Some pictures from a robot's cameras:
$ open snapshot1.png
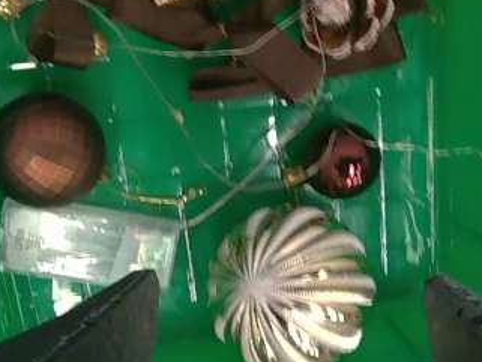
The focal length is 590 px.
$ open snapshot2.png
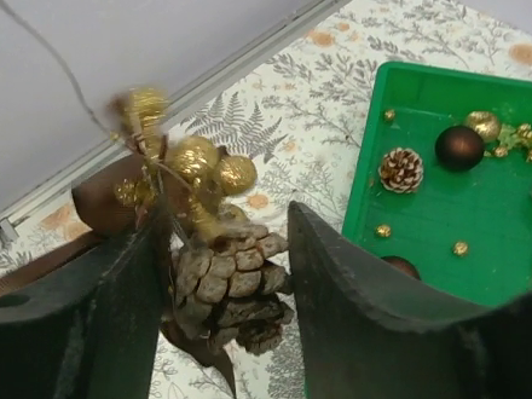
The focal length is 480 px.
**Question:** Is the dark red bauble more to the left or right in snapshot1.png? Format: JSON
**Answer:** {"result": "left"}

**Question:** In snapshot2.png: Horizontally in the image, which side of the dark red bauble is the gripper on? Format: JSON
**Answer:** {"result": "left"}

